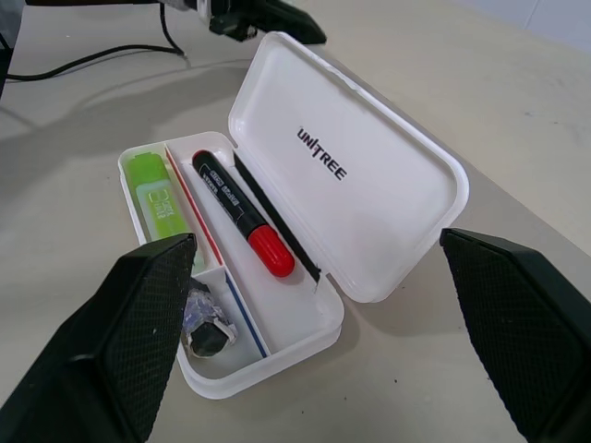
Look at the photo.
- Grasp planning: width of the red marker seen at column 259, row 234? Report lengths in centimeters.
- 1.6 centimeters
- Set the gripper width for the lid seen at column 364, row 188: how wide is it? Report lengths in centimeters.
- 9.1 centimeters
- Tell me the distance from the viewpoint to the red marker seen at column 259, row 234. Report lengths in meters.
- 0.224 meters
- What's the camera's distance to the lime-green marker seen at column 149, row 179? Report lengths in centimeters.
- 25.5 centimeters
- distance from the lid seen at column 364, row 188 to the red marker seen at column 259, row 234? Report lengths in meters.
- 0.069 meters
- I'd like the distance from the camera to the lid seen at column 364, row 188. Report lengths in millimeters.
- 196 millimeters
